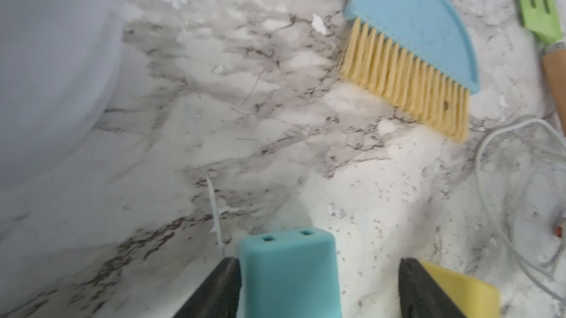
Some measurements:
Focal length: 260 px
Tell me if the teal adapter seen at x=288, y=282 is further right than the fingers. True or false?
False
